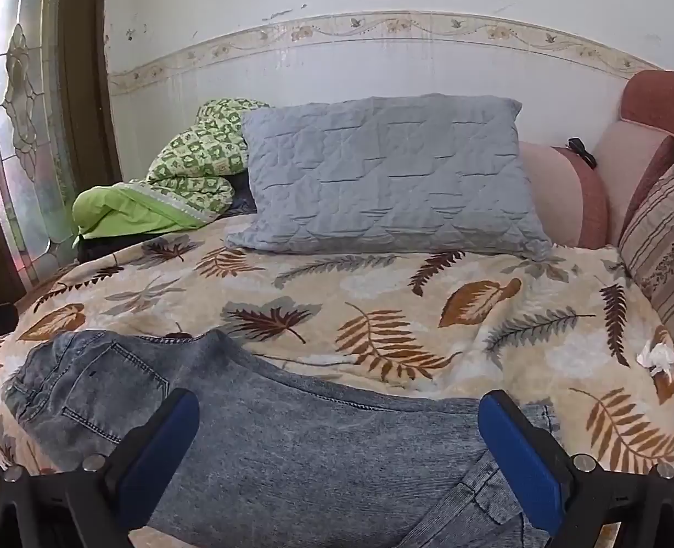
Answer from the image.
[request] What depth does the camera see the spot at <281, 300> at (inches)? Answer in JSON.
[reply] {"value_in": 20.5}
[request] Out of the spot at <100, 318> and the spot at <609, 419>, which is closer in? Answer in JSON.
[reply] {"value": "spot at <609, 419>"}
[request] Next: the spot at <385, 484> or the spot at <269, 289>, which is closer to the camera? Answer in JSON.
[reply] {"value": "spot at <385, 484>"}
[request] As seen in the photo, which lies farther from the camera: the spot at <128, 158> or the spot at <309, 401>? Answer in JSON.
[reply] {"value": "spot at <128, 158>"}
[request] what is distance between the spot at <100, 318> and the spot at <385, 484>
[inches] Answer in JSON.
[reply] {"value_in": 20.3}
